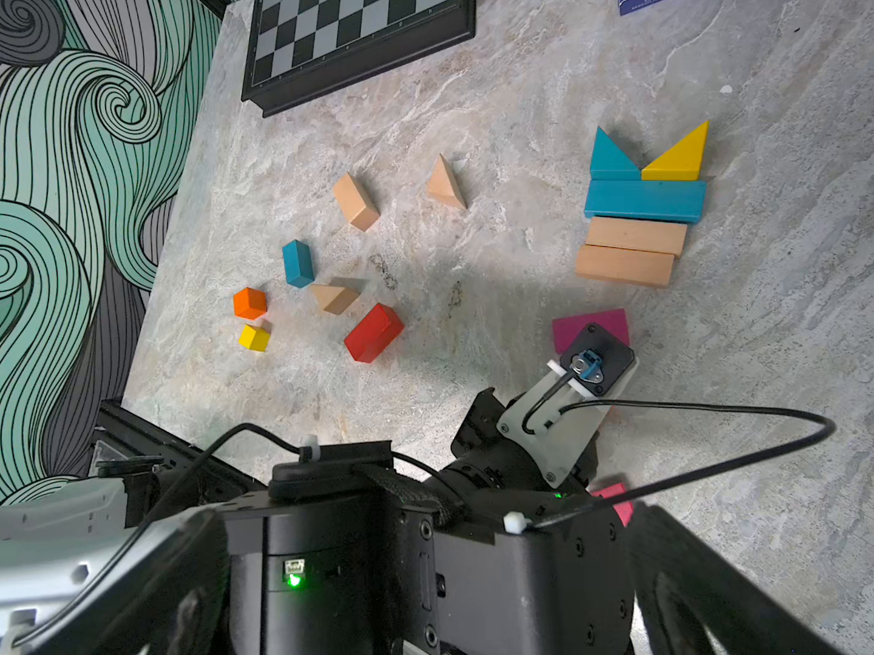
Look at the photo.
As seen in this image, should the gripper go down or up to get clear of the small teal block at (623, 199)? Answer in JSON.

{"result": "down"}

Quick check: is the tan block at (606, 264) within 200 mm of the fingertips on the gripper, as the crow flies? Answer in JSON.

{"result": false}

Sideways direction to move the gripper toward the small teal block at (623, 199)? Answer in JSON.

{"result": "right"}

